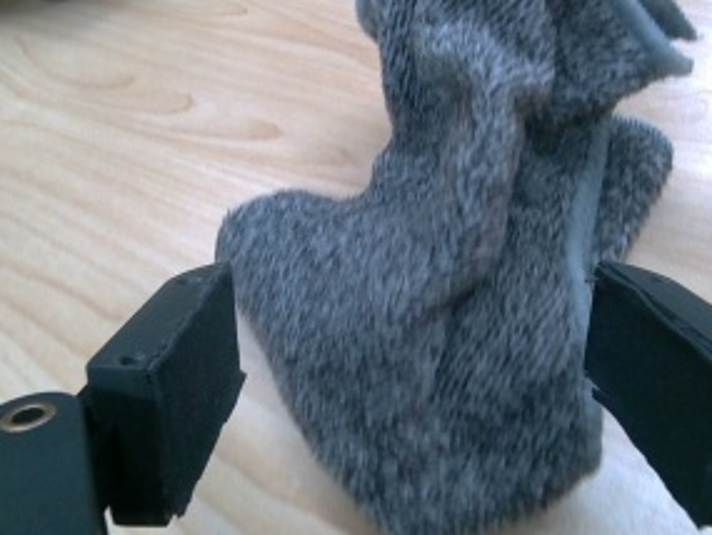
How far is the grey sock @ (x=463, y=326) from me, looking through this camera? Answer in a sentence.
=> It's 0.129 m away.
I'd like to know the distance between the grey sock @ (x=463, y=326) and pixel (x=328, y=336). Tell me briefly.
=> Close to 0.032 m.
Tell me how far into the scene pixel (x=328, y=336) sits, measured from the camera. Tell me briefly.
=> Around 0.130 m.
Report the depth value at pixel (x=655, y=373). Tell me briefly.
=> Somewhere near 0.078 m.
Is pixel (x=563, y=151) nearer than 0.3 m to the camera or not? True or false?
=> true
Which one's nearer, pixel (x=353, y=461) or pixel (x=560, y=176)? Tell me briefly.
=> Closer: pixel (x=353, y=461)
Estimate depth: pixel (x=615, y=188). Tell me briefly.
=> Looks like 0.158 m.
